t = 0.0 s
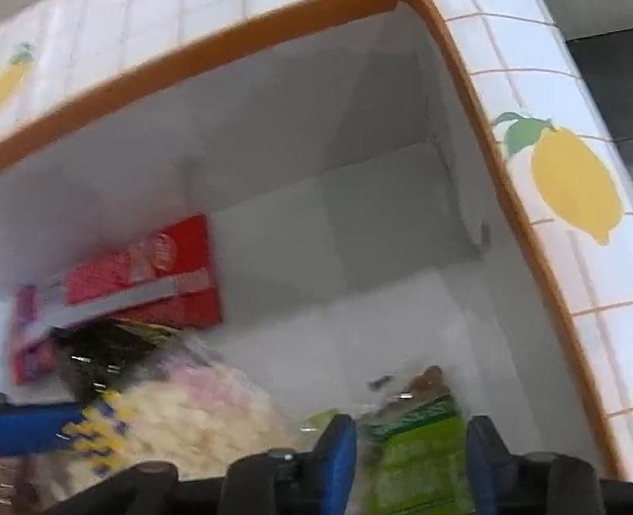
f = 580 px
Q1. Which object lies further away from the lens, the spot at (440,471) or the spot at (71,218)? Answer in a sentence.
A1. Of the spot at (440,471) and the spot at (71,218), the more distant from the viewpoint is the spot at (71,218).

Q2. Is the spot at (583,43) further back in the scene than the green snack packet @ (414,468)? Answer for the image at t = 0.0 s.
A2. Yes

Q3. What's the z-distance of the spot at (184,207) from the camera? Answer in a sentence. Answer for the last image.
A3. The depth at the spot at (184,207) is 28.8 centimeters.

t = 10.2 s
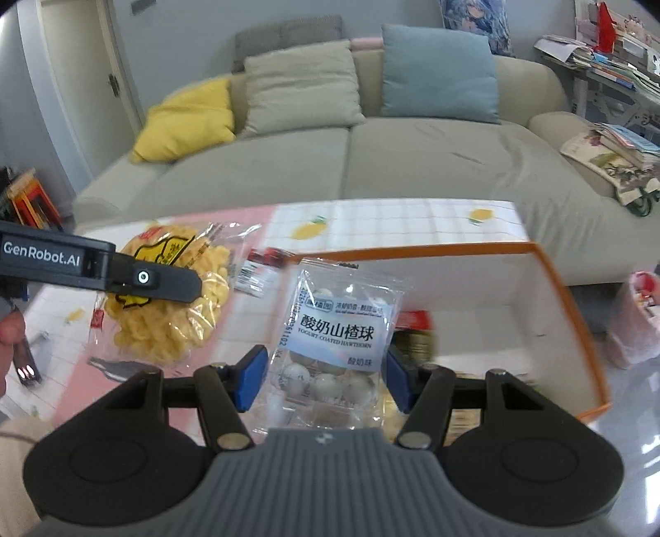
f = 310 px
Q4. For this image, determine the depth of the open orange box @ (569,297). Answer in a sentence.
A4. Relative to the camera, the open orange box @ (569,297) sits at a depth of 23.6 centimeters.

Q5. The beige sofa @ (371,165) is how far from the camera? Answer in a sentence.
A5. From the look of it, the beige sofa @ (371,165) is 71.6 centimeters from the camera.

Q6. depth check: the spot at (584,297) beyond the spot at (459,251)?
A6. Yes

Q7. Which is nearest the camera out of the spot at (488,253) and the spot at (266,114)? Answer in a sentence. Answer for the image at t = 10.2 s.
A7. When the spot at (488,253) and the spot at (266,114) are compared by distance to the camera, the closer is the spot at (488,253).

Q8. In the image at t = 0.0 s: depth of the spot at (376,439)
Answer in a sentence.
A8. Measured from the camera, the spot at (376,439) is 21.1 centimeters away.

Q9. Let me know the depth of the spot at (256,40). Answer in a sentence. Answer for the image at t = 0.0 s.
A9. In camera coordinates, the spot at (256,40) has a depth of 20.3 centimeters.

